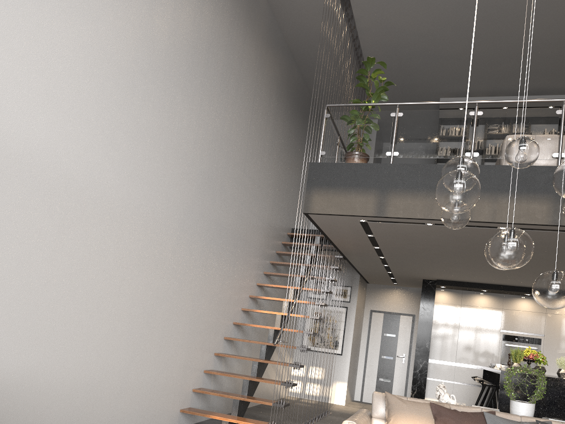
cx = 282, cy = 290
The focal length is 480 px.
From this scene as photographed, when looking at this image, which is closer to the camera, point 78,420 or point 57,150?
point 57,150

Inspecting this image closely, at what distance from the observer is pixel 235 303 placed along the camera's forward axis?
693cm

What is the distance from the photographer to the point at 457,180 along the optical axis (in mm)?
2537

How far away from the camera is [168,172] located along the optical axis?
16.2ft

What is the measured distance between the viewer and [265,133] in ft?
24.2

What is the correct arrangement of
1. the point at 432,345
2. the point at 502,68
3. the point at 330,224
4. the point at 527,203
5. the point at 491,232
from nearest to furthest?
the point at 527,203 < the point at 491,232 < the point at 330,224 < the point at 502,68 < the point at 432,345

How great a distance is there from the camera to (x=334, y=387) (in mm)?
9760

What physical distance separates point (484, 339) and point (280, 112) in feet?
18.3

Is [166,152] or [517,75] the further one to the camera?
[517,75]

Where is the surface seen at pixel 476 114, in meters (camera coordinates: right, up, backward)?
(2.07, 1.88, -5.15)

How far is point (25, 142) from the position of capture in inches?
128

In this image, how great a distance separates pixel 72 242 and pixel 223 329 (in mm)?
3108

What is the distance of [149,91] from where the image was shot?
4507 mm

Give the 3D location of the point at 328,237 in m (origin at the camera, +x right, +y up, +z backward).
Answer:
(0.64, 0.73, -6.67)

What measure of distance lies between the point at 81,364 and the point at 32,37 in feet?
7.95

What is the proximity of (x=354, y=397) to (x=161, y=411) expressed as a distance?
250 inches

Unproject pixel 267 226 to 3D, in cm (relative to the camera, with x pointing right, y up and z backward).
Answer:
(-24, 105, -787)

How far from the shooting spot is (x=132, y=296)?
4561mm

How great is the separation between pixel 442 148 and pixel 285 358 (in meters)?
5.43

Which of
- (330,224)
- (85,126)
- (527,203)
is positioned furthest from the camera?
(330,224)

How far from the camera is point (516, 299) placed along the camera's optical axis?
9.09 meters

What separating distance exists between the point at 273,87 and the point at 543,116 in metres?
4.05
